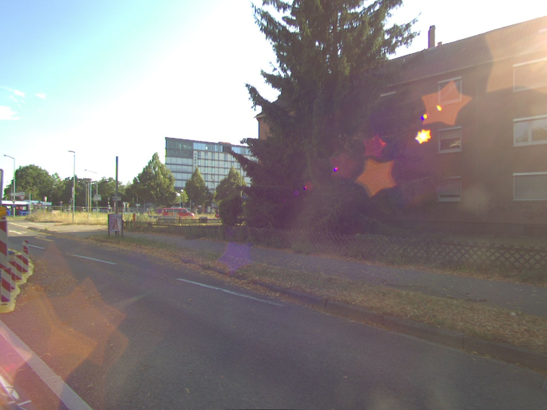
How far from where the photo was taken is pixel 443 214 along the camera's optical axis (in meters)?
19.8

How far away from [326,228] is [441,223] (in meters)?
10.9

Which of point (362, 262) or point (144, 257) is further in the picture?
point (144, 257)

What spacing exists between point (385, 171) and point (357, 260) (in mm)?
5169

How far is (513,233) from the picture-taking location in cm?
1778

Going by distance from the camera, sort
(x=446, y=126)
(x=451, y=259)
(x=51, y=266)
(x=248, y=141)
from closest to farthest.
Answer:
(x=451, y=259) < (x=51, y=266) < (x=248, y=141) < (x=446, y=126)

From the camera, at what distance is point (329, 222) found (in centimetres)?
1187

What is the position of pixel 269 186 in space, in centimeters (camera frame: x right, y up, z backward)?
(-16, 82, -1558)

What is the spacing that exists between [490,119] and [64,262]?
2056 cm

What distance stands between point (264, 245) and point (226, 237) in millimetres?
2932

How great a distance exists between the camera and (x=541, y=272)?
6.95 m

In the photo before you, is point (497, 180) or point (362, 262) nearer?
point (362, 262)

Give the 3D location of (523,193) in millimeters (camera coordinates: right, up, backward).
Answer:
(12695, 576, -17573)

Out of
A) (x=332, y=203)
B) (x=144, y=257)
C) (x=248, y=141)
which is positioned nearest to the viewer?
(x=144, y=257)

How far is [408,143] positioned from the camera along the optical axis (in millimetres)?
13050

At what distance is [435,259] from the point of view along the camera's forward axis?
8466mm

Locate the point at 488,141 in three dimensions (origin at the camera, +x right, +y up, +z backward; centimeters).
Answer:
(1149, 329, -1846)

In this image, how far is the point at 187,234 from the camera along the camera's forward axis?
59.3ft

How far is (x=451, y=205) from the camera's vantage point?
19.6 metres

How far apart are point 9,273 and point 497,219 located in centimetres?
2054

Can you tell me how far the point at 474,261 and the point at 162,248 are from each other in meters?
10.2

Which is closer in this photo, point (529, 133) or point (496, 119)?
point (496, 119)

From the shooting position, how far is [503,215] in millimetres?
17984
